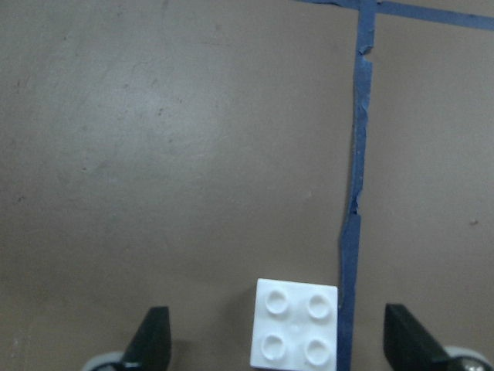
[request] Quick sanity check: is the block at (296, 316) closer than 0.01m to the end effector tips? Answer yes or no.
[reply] No.
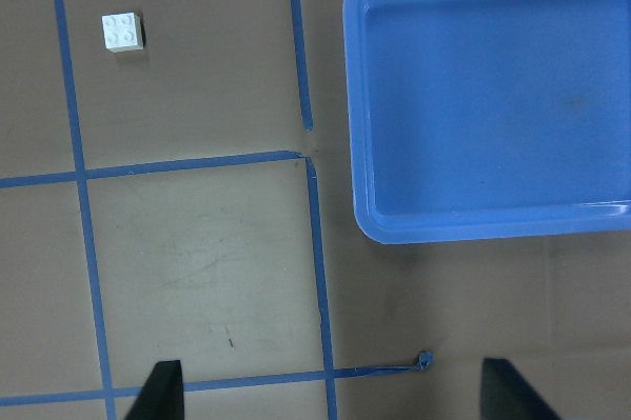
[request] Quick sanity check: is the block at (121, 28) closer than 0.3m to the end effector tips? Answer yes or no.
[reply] No.
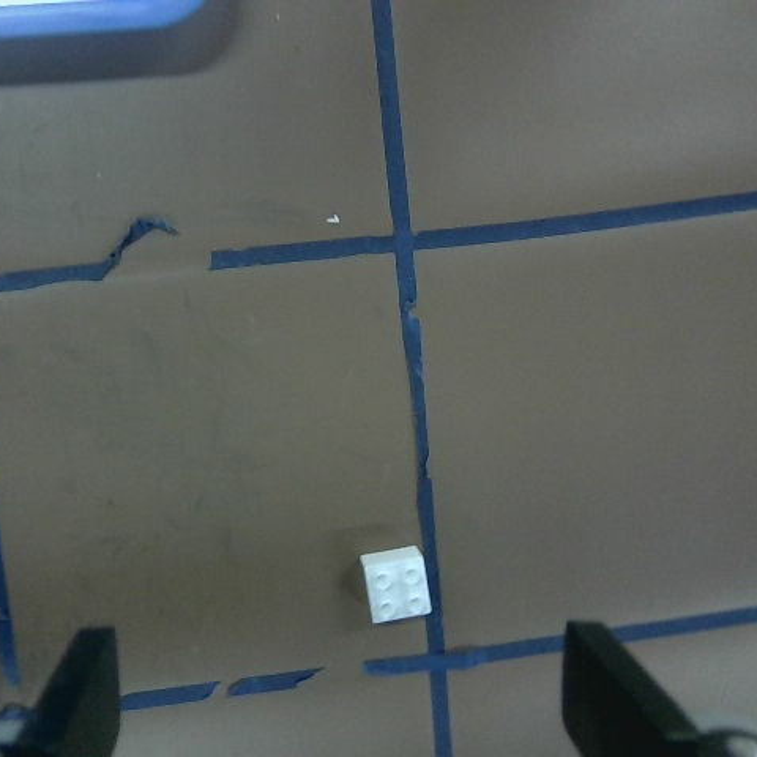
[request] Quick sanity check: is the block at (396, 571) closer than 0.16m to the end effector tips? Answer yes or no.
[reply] No.
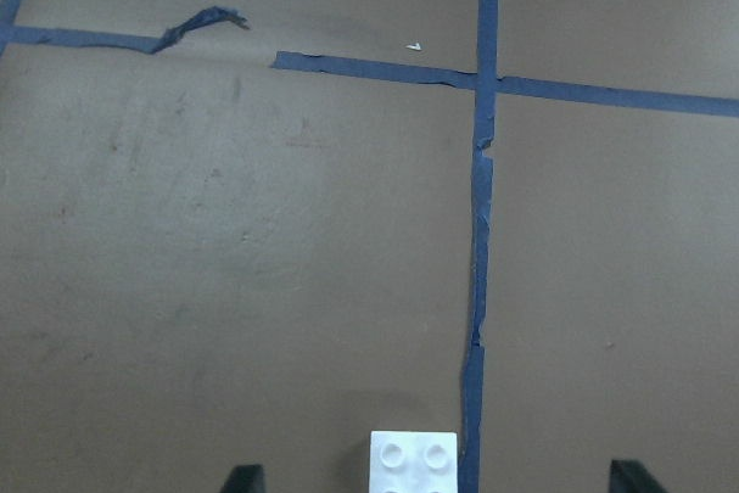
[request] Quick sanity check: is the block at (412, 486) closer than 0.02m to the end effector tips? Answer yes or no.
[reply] No.
